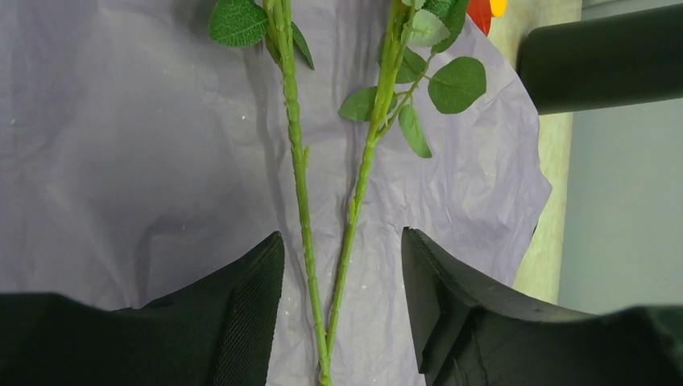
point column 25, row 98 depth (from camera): 8.9cm
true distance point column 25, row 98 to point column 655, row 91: 45.3cm
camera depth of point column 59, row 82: 9.5cm
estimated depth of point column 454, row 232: 27.5cm
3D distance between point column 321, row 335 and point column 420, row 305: 9.1cm
